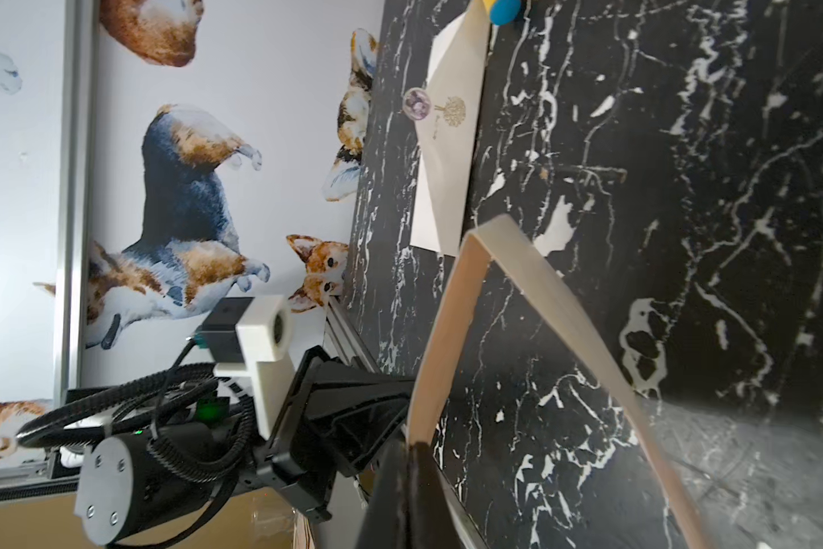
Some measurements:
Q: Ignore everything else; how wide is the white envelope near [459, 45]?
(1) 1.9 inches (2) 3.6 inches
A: 1
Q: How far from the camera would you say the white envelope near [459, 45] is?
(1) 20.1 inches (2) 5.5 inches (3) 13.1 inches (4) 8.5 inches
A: 3
